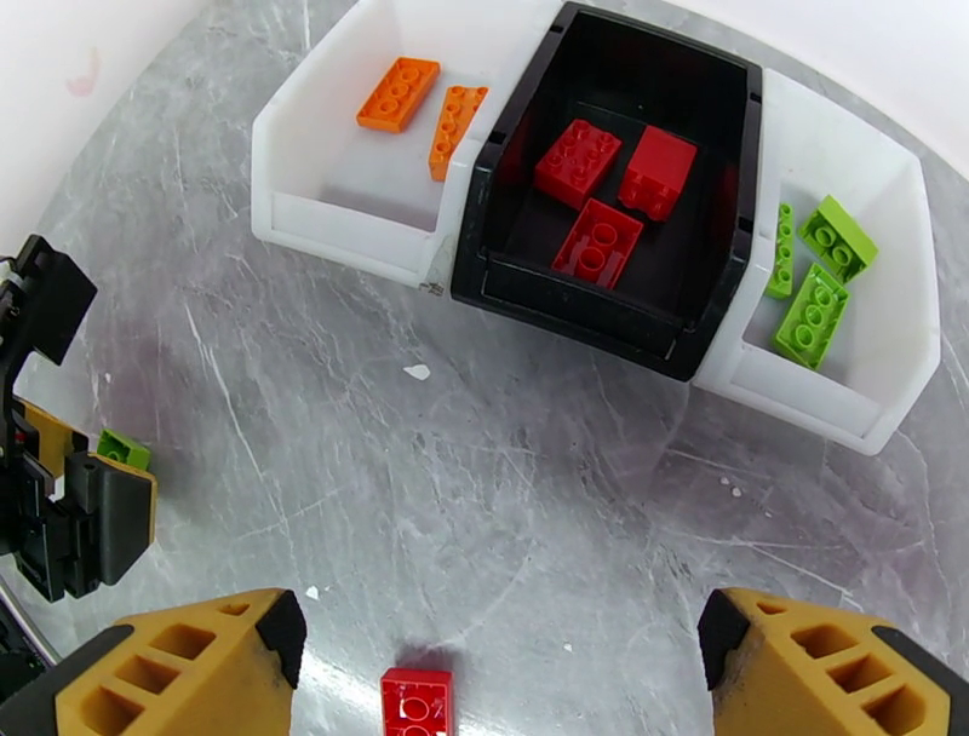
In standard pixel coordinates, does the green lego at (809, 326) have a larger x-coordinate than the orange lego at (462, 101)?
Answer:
yes
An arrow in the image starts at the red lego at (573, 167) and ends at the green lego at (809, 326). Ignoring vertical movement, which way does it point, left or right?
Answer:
right
